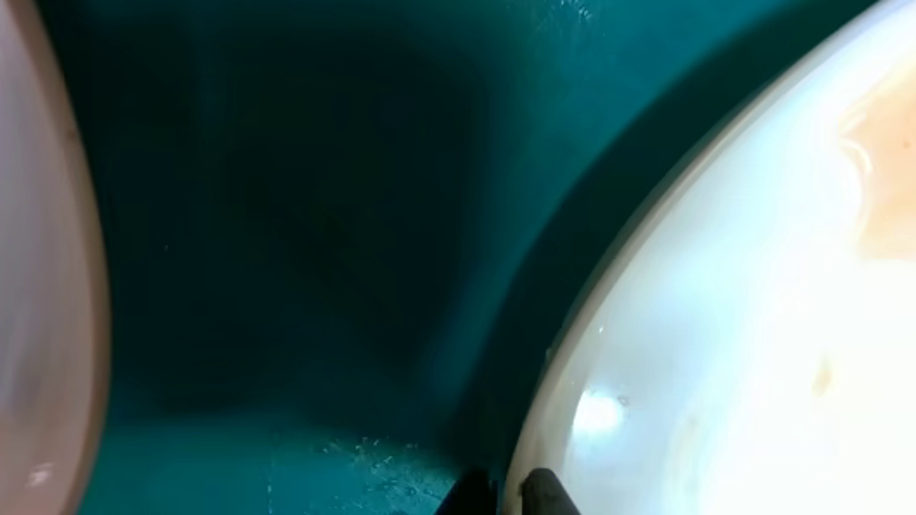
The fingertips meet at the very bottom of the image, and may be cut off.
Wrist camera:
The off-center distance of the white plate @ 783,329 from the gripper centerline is 0.05 meters to the right.
